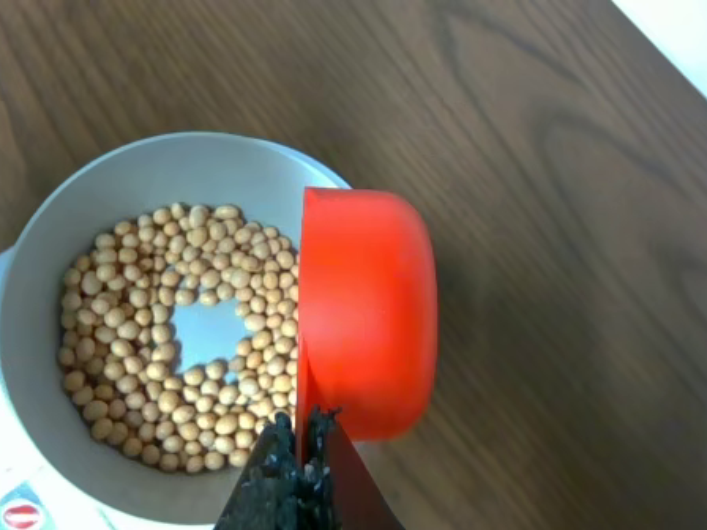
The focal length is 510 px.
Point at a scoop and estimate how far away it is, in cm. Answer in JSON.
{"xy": [366, 268], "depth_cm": 10.4}
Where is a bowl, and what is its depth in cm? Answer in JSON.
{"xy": [209, 167], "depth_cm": 18.0}
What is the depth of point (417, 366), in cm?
10.4
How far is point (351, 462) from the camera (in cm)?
7.6
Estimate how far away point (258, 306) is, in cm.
19.2
